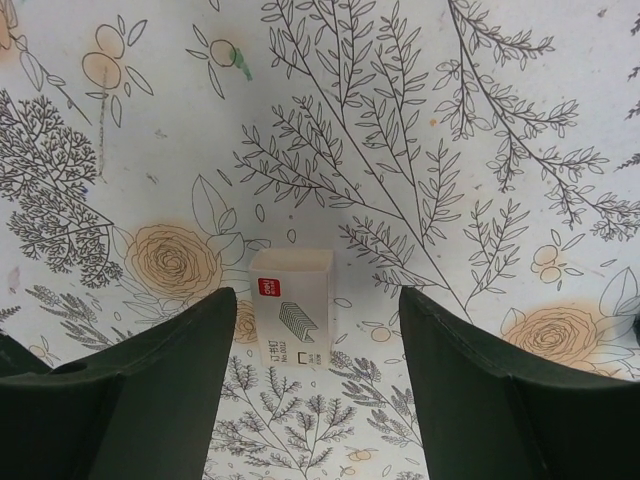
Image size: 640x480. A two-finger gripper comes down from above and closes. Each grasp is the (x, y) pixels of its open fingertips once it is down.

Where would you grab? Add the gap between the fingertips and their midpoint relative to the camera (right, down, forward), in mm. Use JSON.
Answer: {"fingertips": [[235, 304], [355, 307]], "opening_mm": 53, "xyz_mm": [-11, 27, 172]}

